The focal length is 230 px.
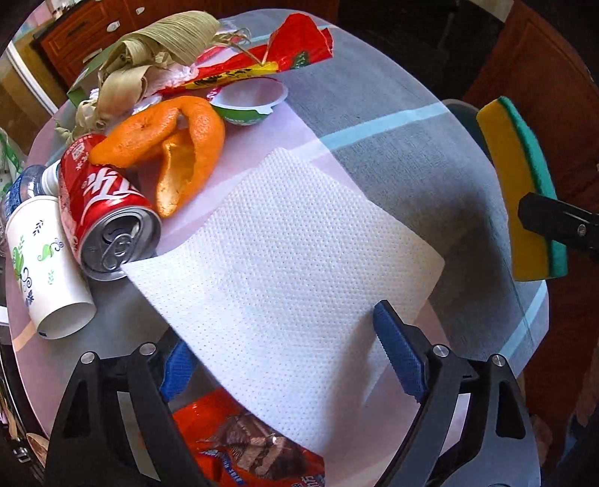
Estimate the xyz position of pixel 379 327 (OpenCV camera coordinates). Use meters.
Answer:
(0.044, 0.043, 0.106)

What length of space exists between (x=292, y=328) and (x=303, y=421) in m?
0.050

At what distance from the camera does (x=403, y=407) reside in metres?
0.111

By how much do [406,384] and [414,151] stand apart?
0.178 m

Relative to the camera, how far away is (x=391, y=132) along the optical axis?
175 millimetres

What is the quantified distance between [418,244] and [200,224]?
14.8 centimetres

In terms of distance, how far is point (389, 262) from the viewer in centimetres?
13.5

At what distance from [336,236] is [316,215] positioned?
0.019 m

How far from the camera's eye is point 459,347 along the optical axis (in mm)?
122

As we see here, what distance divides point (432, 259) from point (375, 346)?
7.2 centimetres

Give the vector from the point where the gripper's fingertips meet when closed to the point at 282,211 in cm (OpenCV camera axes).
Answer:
(-0.6, -5.4, 1.3)

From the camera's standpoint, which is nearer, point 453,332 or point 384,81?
point 453,332

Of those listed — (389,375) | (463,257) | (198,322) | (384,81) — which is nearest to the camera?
(198,322)

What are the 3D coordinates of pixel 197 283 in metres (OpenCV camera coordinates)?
(-0.050, 0.021, 0.112)

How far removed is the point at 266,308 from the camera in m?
0.116

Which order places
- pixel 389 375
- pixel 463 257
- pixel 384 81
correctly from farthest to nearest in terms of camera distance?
pixel 384 81 → pixel 463 257 → pixel 389 375

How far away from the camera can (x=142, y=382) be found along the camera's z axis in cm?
5.2

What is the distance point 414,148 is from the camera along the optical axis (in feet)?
0.559

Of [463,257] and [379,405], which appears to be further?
[463,257]

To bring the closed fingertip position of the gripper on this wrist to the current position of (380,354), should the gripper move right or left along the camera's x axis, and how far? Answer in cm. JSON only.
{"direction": "right", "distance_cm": 5.1}

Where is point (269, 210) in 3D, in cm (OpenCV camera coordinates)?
(-1.5, -2.0, 14.4)

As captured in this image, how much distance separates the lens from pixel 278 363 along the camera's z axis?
3.97 inches

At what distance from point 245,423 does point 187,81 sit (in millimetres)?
268

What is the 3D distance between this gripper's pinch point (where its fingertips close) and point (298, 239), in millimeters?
37

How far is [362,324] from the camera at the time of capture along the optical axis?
0.391ft

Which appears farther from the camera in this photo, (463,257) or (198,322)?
(463,257)

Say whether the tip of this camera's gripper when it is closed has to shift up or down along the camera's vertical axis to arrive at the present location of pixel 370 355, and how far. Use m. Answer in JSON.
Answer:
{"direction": "down", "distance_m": 0.029}
